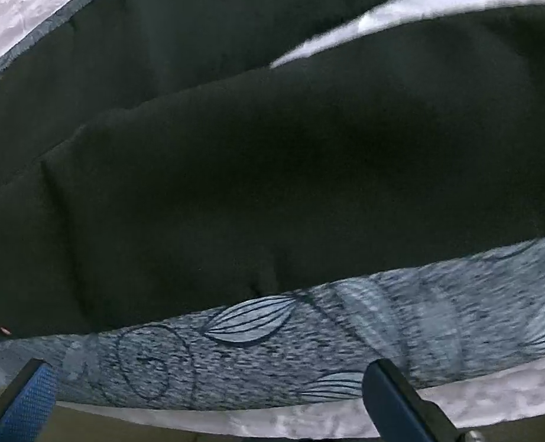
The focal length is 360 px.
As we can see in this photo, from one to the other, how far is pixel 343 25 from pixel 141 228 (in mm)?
157

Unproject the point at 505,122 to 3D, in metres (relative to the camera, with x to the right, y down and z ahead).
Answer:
(0.106, -0.046, 0.136)

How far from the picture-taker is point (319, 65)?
16.7cm

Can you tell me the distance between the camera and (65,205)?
20.3 centimetres

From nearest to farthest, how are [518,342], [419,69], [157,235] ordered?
[518,342] < [419,69] < [157,235]

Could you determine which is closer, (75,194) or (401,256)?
(401,256)

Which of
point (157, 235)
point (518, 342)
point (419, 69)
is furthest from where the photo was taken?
point (157, 235)

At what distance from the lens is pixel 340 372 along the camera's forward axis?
0.480 ft

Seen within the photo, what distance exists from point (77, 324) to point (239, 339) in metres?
0.108

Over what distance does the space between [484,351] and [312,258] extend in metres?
0.087

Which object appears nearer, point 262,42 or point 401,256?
point 401,256

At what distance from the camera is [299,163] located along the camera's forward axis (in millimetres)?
161

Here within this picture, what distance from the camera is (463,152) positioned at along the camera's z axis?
142mm

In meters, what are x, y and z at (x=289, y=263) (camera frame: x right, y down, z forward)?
(0.008, 0.019, 0.162)

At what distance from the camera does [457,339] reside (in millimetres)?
133

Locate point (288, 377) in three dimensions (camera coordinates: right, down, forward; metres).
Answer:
(0.009, 0.070, 0.155)

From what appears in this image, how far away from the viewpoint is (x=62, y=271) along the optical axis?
0.200m

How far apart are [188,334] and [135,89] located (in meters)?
0.154

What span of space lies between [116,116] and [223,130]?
73 millimetres

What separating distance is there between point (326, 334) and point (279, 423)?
7.2 centimetres

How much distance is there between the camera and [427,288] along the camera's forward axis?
14.4 cm

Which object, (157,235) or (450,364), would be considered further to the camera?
(157,235)

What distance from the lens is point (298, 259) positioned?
0.530ft
